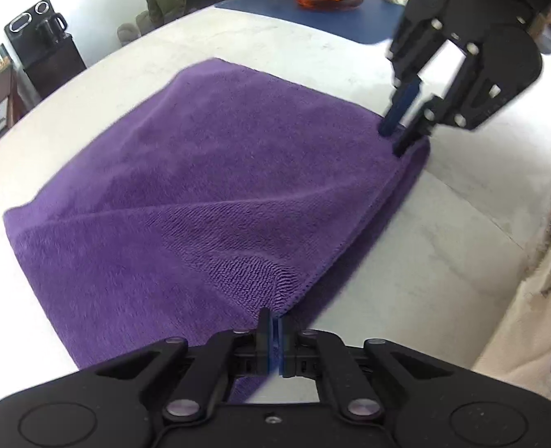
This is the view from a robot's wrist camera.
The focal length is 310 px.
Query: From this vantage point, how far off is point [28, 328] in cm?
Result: 16.4 cm.
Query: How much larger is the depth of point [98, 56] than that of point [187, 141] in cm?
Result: 116.9 cm.
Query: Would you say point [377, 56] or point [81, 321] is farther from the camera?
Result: Point [377, 56].
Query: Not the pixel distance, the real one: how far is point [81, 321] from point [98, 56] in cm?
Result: 190.1 cm.
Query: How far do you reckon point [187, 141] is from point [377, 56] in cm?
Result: 24.3 cm.
